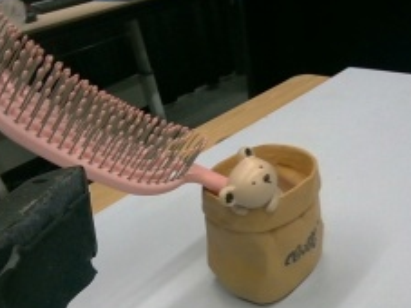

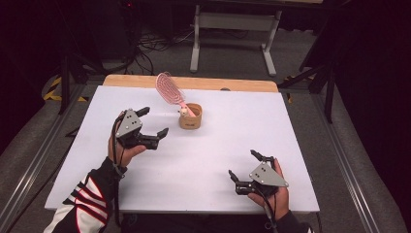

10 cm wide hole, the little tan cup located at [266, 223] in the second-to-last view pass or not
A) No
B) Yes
B
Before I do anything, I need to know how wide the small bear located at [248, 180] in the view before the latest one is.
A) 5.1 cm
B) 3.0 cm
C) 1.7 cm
B
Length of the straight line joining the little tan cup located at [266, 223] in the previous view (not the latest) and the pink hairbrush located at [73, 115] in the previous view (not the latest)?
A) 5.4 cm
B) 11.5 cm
B
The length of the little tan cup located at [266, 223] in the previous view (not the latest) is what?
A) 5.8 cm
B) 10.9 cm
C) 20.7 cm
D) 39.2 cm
B
